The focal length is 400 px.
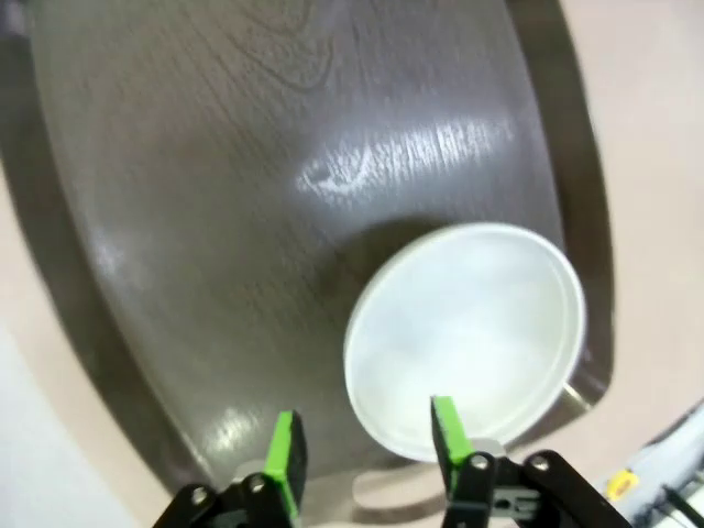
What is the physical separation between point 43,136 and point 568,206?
0.285 metres

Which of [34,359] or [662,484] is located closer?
[34,359]

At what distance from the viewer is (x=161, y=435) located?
199mm

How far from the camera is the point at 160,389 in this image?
19.7 centimetres

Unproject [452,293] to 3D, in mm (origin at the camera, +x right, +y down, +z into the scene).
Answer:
(48, 11, 187)

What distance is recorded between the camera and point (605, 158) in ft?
0.674

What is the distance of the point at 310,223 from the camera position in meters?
0.186

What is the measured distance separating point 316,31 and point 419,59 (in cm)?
5.1

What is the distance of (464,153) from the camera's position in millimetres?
188

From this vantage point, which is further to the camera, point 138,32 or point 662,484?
point 662,484

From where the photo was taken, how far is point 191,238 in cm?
17.9

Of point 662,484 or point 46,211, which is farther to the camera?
point 662,484

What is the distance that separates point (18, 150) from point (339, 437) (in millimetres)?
241

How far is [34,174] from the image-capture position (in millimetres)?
152

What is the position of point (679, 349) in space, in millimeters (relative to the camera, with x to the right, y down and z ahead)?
(294, 71, 267)

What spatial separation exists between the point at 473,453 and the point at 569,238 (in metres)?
0.162

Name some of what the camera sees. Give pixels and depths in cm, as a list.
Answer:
- tray (221, 165): 17.2 cm
- bowl (468, 331): 19.6 cm

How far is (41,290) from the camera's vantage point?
173 mm
